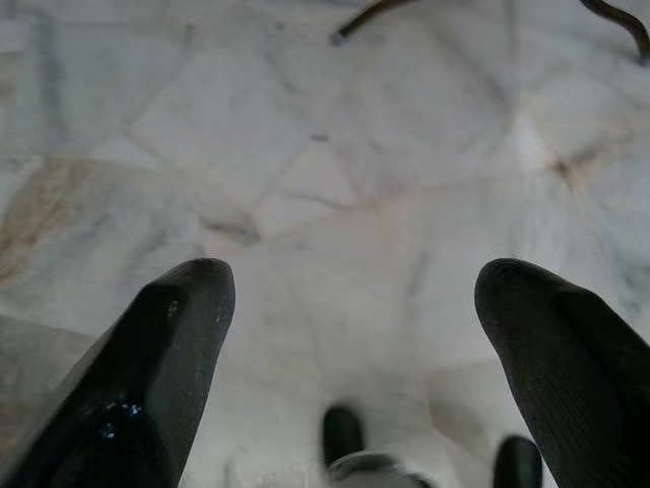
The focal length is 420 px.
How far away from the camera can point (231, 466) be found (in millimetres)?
665

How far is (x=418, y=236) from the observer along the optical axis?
776mm

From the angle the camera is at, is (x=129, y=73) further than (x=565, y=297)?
Yes

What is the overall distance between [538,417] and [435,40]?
3.134ft

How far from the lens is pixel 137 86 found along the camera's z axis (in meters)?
0.871

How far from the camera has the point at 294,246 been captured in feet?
2.539

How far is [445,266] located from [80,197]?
73.2 centimetres

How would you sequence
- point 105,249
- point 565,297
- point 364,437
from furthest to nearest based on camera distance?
point 105,249, point 364,437, point 565,297

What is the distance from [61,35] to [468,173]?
92.3 cm

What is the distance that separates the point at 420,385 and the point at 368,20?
0.704m

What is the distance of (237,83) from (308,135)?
192 mm

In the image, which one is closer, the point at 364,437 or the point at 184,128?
the point at 364,437

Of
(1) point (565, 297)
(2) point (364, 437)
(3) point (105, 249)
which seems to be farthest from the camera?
(3) point (105, 249)

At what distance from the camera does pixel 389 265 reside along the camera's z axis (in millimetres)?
754

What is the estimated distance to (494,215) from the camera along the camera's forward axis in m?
0.788

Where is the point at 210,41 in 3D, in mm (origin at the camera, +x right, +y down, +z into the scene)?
(-255, -437, 889)

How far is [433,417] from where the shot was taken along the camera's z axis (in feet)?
2.214

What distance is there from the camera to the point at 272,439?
0.674m

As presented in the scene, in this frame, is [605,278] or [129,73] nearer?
[605,278]

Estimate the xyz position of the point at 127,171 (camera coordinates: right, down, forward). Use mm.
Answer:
(-410, -147, 839)

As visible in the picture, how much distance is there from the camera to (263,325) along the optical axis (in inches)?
28.53

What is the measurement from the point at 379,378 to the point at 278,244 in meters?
0.299

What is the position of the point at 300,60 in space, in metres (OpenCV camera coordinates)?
(-0.061, -0.389, 0.877)
